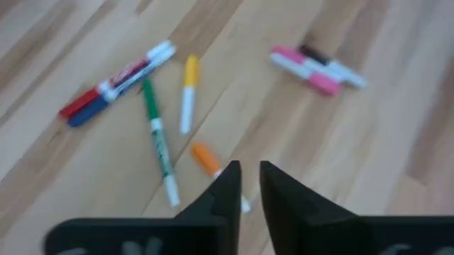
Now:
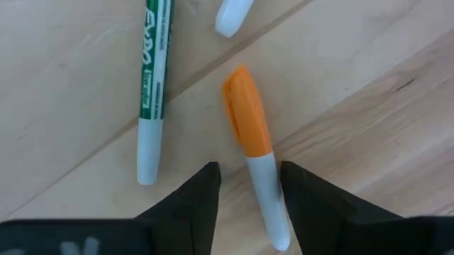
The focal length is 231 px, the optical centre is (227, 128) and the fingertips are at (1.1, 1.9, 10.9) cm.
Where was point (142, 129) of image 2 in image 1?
[167, 181]
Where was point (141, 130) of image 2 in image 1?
[167, 181]
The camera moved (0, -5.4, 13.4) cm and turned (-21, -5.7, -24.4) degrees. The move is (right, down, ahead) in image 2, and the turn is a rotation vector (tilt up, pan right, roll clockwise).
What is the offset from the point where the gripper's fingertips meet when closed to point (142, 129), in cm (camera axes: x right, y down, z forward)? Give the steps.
Same point in image 1: (167, 181)
Lens distortion: small
With the camera's turn undone = (167, 181) rotated by (21, 5.7, 24.4) degrees = (192, 73)
Shift in y = 73 − 129 = -56 px
Pixels from centre = 73 − 128 = -55 px
Depth = (focal length × move down − pixels from centre × move ahead) / shift = (231 × (-5.4) − (-55) × 13.4) / (-56) = (-1247.4 − (-737)) / (-56) = -510.4 / (-56) = 9.1 cm
Right of the camera = (x − centre x) × depth / focal length = (142 − 227) × 9.1 / 231 = -3.3 cm
Down from the camera = (y − centre y) × depth / focal length = (129 − 128) × 9.1 / 231 = 0.0 cm
From the fingertips = (right, down, depth) − fingertips = (-3.3, 0.0, 9.1) − (1.1, 1.9, 10.9) = (-4.4, -1.9, -1.8) cm
Would closing now pinch that exact spot? no
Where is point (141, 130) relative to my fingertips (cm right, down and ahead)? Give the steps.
Same point in image 1: (167, 181)
Lens distortion: small
With the camera's turn undone = (167, 181) rotated by (21, 5.7, 24.4) degrees = (192, 73)
Shift in y = 73 − 130 = -57 px
Pixels from centre = 73 − 128 = -55 px
Depth = (focal length × move down − pixels from centre × move ahead) / shift = (231 × (-5.4) − (-55) × 13.4) / (-57) = (-1247.4 − (-737)) / (-57) = -510.4 / (-57) = 9.0 cm
Right of the camera = (x − centre x) × depth / focal length = (141 − 227) × 9.0 / 231 = -3.4 cm
Down from the camera = (y − centre y) × depth / focal length = (130 − 128) × 9.0 / 231 = 0.1 cm
From the fingertips = (right, down, depth) − fingertips = (-3.4, 0.1, 9.0) − (1.1, 1.9, 10.9) = (-4.5, -1.8, -1.9) cm
Would closing now pinch that exact spot? no
